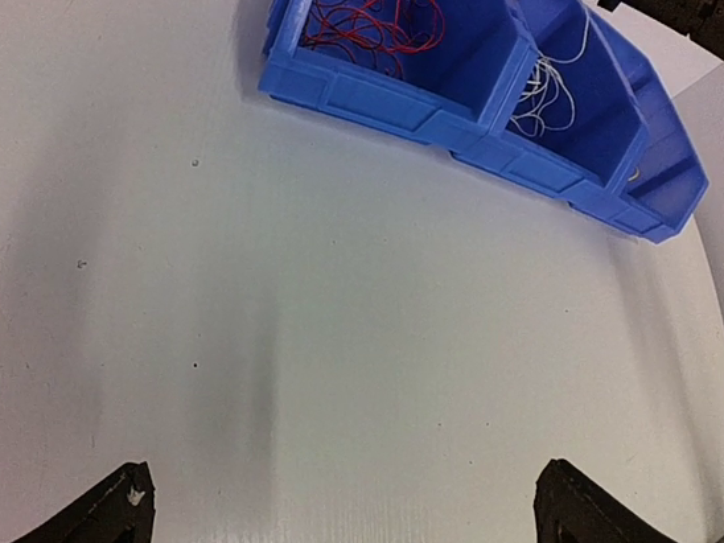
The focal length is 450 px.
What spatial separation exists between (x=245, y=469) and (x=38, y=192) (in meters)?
0.179

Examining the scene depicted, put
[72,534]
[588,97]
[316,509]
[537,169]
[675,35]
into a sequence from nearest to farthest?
[72,534] < [316,509] < [537,169] < [588,97] < [675,35]

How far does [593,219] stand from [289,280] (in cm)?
34.4

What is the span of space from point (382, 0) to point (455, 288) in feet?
0.964

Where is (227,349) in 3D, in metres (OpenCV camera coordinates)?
(-0.067, 0.039, 0.216)

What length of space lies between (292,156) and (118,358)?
161mm

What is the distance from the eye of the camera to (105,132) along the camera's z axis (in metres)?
0.222

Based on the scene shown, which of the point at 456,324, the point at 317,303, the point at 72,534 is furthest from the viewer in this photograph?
the point at 456,324

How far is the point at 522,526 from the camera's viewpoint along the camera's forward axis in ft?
0.843

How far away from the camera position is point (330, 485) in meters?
0.214

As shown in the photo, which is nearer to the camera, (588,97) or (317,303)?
(317,303)

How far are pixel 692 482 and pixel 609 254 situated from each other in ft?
0.944

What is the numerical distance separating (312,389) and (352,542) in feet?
0.281

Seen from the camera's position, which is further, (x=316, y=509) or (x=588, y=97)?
(x=588, y=97)

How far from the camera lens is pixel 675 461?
1.218 feet

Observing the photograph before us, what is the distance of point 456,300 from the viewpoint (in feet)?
0.975

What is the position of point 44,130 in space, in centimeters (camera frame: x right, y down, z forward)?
(-18.0, -8.0, 20.3)

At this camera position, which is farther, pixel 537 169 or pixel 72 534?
pixel 537 169

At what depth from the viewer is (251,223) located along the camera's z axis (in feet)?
0.810

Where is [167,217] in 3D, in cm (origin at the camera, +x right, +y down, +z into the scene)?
(-10.4, -2.9, 22.4)

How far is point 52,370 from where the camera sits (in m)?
0.170

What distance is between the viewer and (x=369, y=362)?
0.250 m

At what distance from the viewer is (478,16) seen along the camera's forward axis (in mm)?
295
